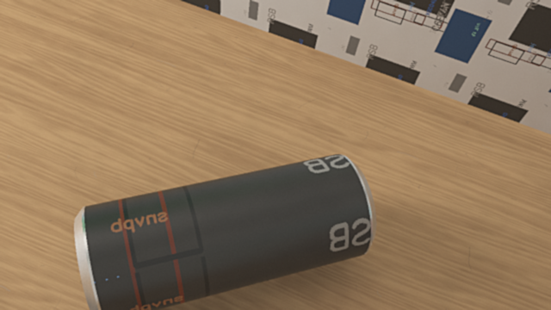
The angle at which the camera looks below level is 55°.
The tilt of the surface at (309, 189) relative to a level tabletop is 0°.
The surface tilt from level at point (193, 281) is 64°.
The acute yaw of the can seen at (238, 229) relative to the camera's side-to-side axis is 18°.
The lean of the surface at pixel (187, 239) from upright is 67°.
